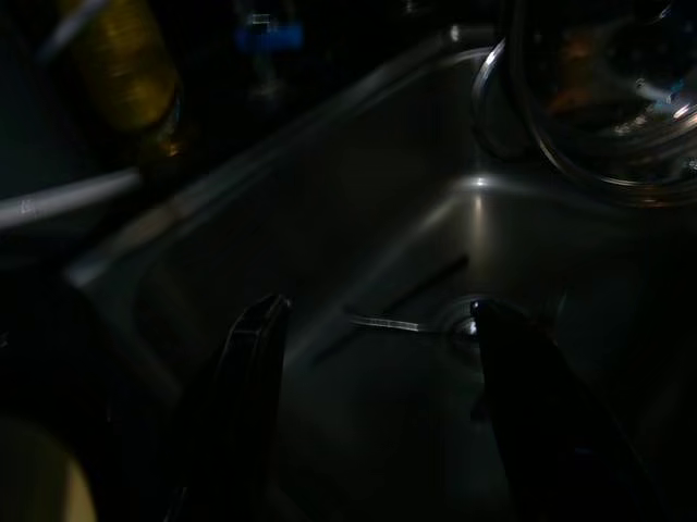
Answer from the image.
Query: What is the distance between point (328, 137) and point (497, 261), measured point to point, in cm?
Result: roughly 25.4 cm
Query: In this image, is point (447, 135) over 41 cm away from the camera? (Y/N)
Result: Y
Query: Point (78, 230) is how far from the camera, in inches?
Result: roughly 12.3 in
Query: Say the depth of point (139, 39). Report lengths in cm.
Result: roughly 36.2 cm
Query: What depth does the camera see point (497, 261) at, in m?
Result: roughly 0.538 m
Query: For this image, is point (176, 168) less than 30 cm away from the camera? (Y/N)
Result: N
